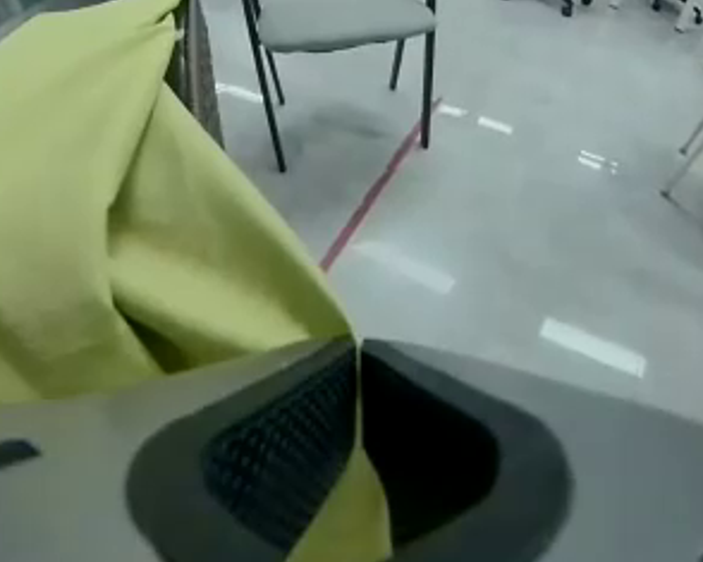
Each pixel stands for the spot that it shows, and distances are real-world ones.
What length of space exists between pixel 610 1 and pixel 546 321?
2.36 m

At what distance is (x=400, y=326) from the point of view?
2.831 ft

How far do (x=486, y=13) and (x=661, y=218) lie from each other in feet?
4.62

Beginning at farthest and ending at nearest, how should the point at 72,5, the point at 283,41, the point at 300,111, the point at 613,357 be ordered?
1. the point at 72,5
2. the point at 300,111
3. the point at 613,357
4. the point at 283,41

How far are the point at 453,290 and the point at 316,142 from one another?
0.64 m

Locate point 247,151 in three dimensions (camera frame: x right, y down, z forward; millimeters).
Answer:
(-349, -412, 1112)

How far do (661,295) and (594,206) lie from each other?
32.6 cm

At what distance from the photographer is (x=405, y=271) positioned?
920 millimetres

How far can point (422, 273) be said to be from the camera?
3.002 ft

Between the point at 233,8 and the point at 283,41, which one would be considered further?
the point at 233,8

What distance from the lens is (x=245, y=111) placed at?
1.20 m

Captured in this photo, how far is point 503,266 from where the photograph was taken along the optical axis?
91.1 cm

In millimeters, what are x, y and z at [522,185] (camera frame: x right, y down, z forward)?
(527, -271, 1014)

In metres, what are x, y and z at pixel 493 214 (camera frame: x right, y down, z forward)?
(0.406, -0.176, 0.978)

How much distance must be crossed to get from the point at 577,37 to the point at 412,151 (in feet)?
4.38

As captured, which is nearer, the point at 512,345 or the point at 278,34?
the point at 278,34

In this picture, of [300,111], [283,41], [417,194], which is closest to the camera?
[283,41]

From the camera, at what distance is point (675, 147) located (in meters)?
1.06

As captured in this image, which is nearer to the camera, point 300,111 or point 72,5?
point 300,111

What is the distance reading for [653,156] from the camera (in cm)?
104.1

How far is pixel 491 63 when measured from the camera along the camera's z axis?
4.235ft

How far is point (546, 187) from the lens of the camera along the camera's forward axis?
100.6 cm

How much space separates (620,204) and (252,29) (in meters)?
1.20
